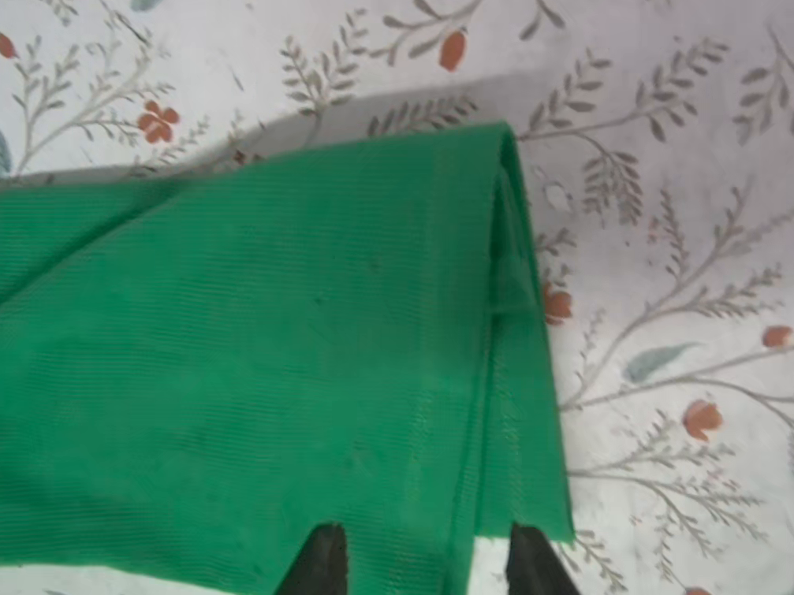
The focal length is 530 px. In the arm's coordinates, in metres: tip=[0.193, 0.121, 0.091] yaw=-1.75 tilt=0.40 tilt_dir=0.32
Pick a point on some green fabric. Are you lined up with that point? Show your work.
Green fabric: pixel (162, 372)
Going straight down, the gripper lands at: (464, 417)
Error right in the image ≈ -0.098 m
Error up in the image ≈ 0.006 m
Image right, in the arm's axes = (cos(yaw), sin(yaw)) = (cos(-1.75), sin(-1.75)) = (-0.178, -0.984)
Image up, in the arm's axes = (-sin(yaw), cos(yaw)) = (0.984, -0.178)
Move = error right × image right + error up × image up = -0.098 × (-0.178, -0.984) + 0.006 × (0.984, -0.178) = (0.023, 0.095) m
Target = tip + move = (0.193, 0.121) + (0.023, 0.095) = (0.216, 0.216) m
Distance to move = √(0.023² + 0.095²) = 0.098 m
Lined up (within 0.02 m)? 0.098 ≥ 0.02, so no
